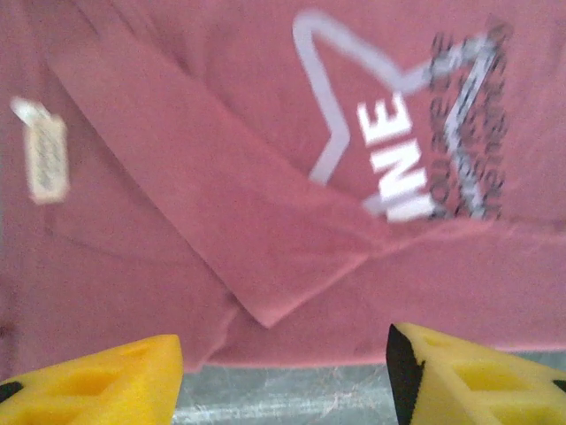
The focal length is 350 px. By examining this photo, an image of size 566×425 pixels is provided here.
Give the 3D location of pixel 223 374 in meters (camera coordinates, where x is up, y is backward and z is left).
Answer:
(-0.091, -0.194, 0.031)

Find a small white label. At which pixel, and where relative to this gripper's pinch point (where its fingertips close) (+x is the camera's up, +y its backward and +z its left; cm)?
(42,150), offset (6.6, -7.8, 11.8)

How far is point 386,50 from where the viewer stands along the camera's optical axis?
213 mm

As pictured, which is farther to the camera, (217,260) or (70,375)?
(217,260)

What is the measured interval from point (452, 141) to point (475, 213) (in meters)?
0.050

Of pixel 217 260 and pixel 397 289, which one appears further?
pixel 397 289

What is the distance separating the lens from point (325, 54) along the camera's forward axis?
204 mm

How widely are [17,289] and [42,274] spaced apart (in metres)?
0.013

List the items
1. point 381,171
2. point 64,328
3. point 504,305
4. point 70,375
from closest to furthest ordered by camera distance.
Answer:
point 70,375 < point 64,328 < point 381,171 < point 504,305

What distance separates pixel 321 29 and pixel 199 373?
20.8cm

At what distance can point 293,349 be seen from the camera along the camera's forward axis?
203mm

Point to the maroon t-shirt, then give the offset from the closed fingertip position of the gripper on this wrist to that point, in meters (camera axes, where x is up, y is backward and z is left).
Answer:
[221,221], offset (0.030, -0.099, 0.033)

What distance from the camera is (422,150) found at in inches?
8.60

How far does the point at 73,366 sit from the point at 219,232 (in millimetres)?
122

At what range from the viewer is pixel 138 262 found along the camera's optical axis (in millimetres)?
183

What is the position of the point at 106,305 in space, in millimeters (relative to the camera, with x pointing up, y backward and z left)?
(-48, -180, 90)

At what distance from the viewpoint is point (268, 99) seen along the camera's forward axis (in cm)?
19.7

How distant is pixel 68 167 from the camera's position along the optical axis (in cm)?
17.5

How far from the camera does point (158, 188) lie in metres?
0.185
